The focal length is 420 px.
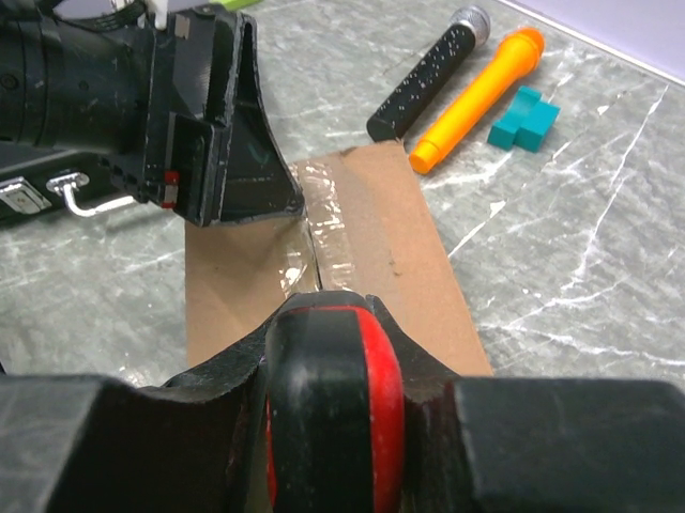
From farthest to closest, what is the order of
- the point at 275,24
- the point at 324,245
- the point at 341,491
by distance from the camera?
the point at 275,24 → the point at 324,245 → the point at 341,491

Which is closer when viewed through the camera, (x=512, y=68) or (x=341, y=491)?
(x=341, y=491)

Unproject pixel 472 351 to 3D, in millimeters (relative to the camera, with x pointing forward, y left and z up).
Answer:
(229, -67, -53)

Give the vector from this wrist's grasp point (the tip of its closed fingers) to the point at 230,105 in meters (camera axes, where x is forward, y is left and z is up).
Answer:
(0.044, 0.050, 0.087)

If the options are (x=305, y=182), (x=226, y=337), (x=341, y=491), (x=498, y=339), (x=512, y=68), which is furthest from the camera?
(x=512, y=68)

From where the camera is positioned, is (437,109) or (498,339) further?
(437,109)

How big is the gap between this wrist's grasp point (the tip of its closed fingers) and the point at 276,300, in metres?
0.109

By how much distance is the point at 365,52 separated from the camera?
539 mm

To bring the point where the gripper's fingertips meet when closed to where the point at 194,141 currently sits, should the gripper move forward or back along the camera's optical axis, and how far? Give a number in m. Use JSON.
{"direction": "forward", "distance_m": 0.053}

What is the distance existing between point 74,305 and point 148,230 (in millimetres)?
92

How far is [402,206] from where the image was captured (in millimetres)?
282

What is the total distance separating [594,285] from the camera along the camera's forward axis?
0.361 m

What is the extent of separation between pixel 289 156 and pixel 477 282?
9.22 inches

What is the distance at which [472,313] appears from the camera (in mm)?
352

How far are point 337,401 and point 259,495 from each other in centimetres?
3.1

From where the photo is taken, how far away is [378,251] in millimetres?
264

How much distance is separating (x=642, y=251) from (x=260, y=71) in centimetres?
46.7

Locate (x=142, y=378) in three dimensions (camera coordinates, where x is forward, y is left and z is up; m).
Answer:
(0.334, 0.166, -0.100)

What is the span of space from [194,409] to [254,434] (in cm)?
2.9

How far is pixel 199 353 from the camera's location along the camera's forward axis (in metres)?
0.236

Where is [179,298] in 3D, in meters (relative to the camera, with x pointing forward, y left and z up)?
(0.369, 0.151, -0.039)

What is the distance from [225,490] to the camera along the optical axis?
2.56 inches

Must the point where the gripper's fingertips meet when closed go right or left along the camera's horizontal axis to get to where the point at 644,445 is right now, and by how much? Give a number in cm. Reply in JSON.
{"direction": "right", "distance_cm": 2.7}

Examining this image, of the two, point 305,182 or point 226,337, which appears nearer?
point 226,337

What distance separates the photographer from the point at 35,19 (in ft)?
0.566

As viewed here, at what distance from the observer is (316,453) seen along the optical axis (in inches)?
2.42

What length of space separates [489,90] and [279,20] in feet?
1.053
